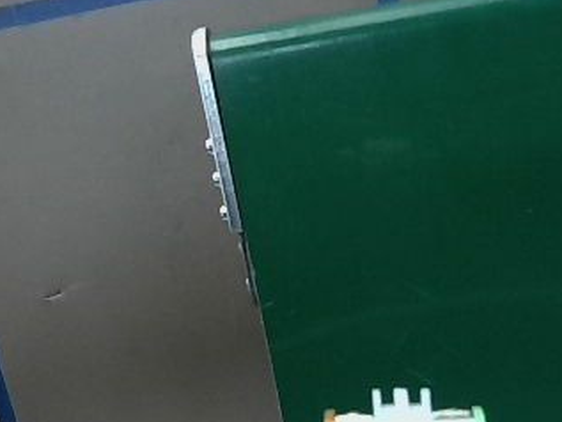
For this photo, is pixel <493, 394> or pixel <257, 396> closer to the camera?
Answer: pixel <493, 394>
Where along the depth axis is pixel <312, 142>, counting from the camera in centimetres?
Answer: 32.7 cm
Pixel <50, 211> — depth in centimetres?
Answer: 42.2 cm
Give me the range from the camera to pixel <497, 270>. (Unit: centimetres)
Answer: 32.8 cm
Now find how far pixel <257, 396> is from pixel <50, 211>. (Unit: centimetres)
Answer: 14.2 cm
does pixel <197, 312> sit further than 95 cm away from the lens
Answer: no
Compute the depth of pixel <403, 242> in camera coordinates. (Unit: centimetres)
Answer: 33.1 cm
